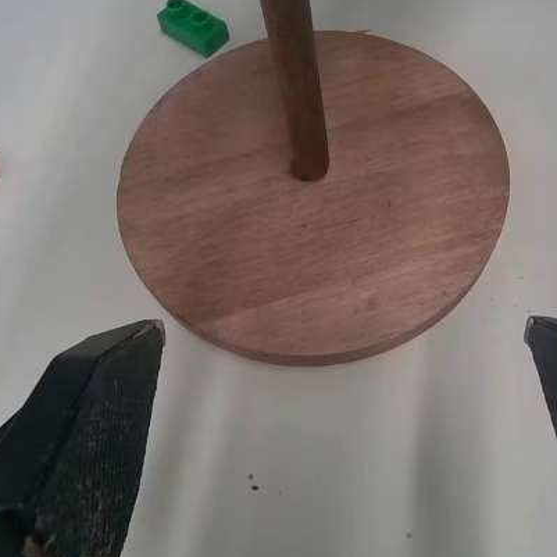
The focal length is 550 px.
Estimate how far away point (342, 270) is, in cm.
18.2
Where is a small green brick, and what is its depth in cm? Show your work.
Position in the image: (188, 24)
Edges: (183, 44), (202, 10)
Size in pixels = √((202 − 183)² + (44 − 10)²) = 39 px
Real size ≈ 1.8 cm
Depth = focal length × real size ÷ size in pixels = 550 × 1.8 ÷ 39 = 25.4 cm
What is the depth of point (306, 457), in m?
0.169
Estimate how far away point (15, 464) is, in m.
0.061
